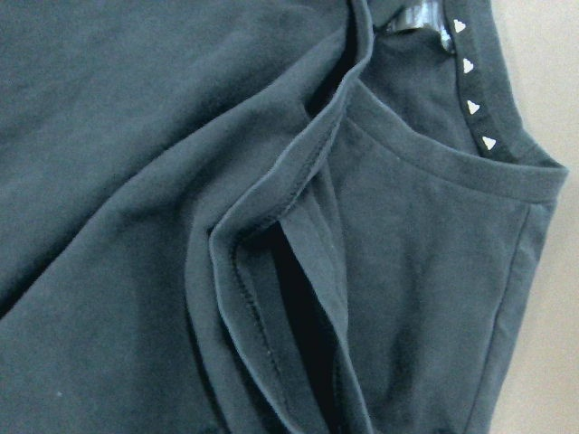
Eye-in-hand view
What's the distance from my viewpoint to the spot at [326, 220]? [mm] Return JSON.

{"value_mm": 186}

Quick one: depth of the spot at [360, 26]? [mm] Return JSON.

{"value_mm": 185}

what depth is the spot at [482, 58] at
[mm] Return JSON.

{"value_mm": 201}

Where along the depth axis is the spot at [85, 73], counting from the camera? [mm] Return JSON.

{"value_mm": 186}

What's the distance to the spot at [71, 154] from the camera position? [mm] Return JSON.

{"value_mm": 177}

